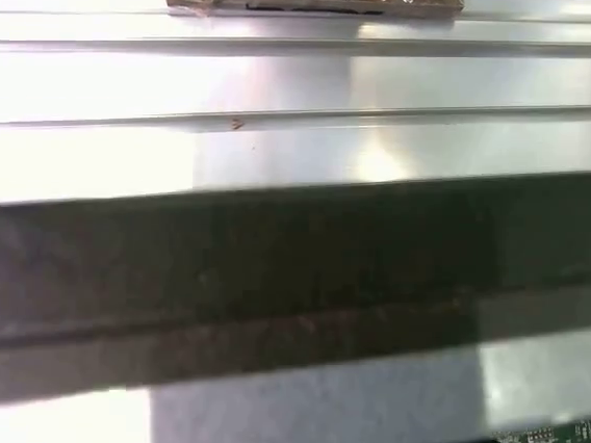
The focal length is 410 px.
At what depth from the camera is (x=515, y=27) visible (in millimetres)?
246

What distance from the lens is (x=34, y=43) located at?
8.03 inches

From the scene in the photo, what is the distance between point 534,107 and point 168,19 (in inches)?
8.15

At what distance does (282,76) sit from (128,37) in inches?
3.08

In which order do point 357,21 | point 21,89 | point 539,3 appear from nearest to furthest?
point 21,89 < point 357,21 < point 539,3

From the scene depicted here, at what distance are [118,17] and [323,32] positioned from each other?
0.341 ft

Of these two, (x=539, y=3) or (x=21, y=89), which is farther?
(x=539, y=3)

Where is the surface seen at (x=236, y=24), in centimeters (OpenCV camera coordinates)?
(-3.0, -10.2, 21.7)

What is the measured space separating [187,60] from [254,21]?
1.61 inches

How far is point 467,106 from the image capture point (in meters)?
0.23

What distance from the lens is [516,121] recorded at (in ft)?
0.77

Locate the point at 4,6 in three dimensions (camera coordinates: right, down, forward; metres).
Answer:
(-0.139, -0.103, 0.203)

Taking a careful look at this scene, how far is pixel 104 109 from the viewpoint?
203 mm

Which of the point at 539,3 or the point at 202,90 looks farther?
the point at 539,3

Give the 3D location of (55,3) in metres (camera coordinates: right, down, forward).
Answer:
(-0.117, -0.106, 0.207)

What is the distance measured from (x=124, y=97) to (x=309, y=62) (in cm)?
9.5

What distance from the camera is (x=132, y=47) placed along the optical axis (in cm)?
20.9

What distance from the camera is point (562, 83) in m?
0.24

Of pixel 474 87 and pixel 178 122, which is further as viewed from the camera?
pixel 474 87

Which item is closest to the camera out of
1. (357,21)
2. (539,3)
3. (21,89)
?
(21,89)

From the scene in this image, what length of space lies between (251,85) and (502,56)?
0.490 feet

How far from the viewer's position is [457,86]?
0.761 feet

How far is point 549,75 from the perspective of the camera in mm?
245
